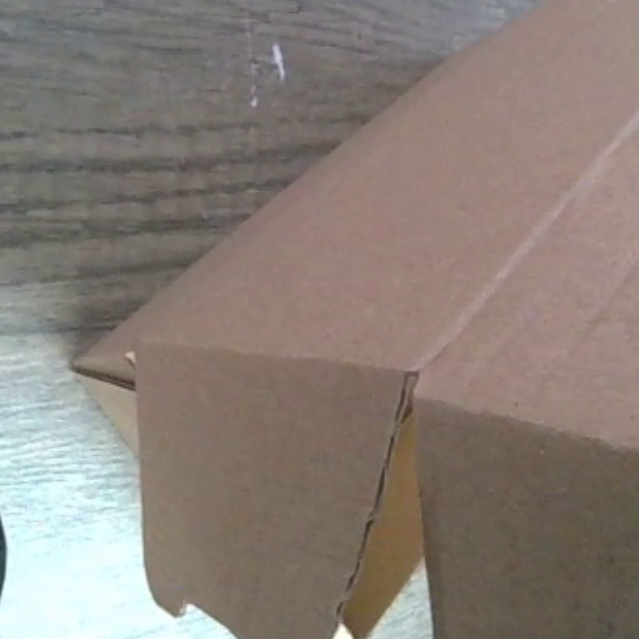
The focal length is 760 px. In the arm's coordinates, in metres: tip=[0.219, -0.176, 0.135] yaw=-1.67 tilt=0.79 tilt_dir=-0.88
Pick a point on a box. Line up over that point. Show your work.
Box: at (579, 335)
Spot straight below the gripper: (42, 411)
Offset right in the image: about 0.014 m
Offset up in the image: about 0.023 m
Image right, in the arm's axes = (cos(yaw), sin(yaw)) = (cos(-1.67), sin(-1.67)) = (-0.099, -0.995)
Image up, in the arm's axes = (-sin(yaw), cos(yaw)) = (0.995, -0.099)
Move = offset right * image right + offset up * image up = 0.014 * (-0.099, -0.995) + 0.023 * (0.995, -0.099) = (0.021, -0.016) m
Target = tip + move = (0.219, -0.176) + (0.021, -0.016) = (0.240, -0.192) m
Distance to move = sqrt(0.021^2 + (-0.016)^2) = 0.026 m
Lined up already (within 0.02 m)? 0.026 >= 0.02, so no
